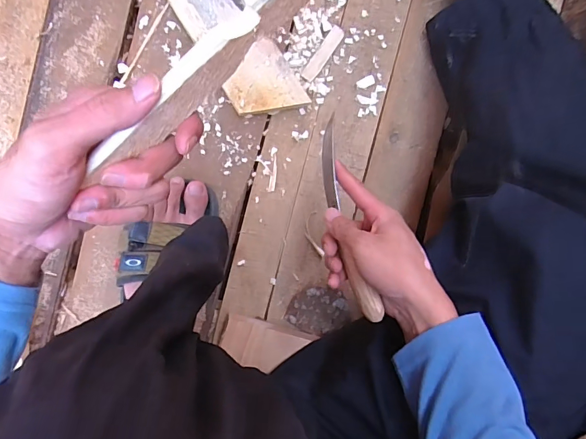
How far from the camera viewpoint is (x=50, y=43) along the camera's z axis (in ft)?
1.618

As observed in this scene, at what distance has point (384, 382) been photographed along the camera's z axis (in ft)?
1.360

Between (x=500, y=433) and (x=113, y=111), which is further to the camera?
(x=500, y=433)

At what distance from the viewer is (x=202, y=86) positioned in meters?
0.229

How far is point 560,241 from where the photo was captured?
34.9cm

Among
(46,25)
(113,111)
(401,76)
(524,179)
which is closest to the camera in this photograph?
(113,111)

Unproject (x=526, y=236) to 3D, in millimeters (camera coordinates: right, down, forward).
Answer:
(196, 15, 360)

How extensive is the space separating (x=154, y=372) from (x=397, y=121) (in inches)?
20.65

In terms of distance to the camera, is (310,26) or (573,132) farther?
(310,26)

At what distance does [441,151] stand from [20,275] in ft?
1.787

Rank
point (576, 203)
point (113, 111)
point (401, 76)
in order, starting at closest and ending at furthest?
point (113, 111)
point (576, 203)
point (401, 76)

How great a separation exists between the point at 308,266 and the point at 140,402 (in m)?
0.444

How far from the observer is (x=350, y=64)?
56.8 centimetres

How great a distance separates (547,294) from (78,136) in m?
0.356

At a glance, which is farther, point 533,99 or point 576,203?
point 533,99

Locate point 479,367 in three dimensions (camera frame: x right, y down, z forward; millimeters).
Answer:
(148, 118, 339)

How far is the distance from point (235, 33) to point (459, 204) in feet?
0.994

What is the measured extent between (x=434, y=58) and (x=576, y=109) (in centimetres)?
20.4

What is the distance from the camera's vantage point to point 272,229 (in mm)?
567

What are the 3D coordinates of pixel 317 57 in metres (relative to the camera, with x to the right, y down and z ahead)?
(0.031, -0.219, 0.561)

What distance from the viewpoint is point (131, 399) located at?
0.426ft

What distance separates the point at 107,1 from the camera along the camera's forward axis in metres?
0.505

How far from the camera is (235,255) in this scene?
1.836 feet
